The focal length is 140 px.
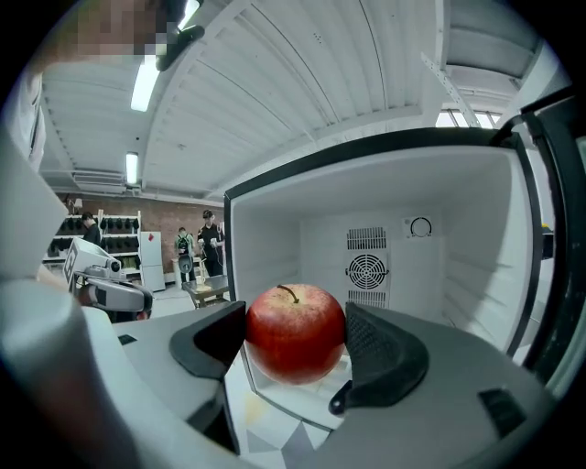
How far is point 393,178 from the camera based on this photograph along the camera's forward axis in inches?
5.18

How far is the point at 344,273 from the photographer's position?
314mm

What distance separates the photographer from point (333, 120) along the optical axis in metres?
1.708

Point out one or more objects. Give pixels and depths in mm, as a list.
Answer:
- apple (296, 331): 70 mm

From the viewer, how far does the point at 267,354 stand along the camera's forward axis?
0.222 ft

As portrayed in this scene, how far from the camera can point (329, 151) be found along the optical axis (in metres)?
0.126

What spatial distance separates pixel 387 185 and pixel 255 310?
197 mm

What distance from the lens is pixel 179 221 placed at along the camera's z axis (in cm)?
344.6

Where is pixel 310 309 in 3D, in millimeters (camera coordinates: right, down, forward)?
(11, 47, 80)

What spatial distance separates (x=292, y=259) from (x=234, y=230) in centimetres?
17.4

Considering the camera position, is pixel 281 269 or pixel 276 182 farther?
pixel 281 269

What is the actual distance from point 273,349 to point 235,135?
2659 mm

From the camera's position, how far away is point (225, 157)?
2450mm

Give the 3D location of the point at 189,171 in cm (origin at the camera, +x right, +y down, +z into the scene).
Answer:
(-246.0, -145.8, 264.3)

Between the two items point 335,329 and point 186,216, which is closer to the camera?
point 335,329

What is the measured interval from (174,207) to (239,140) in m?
3.018

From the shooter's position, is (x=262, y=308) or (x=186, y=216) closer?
(x=262, y=308)

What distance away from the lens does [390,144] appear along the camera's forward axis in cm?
9.5
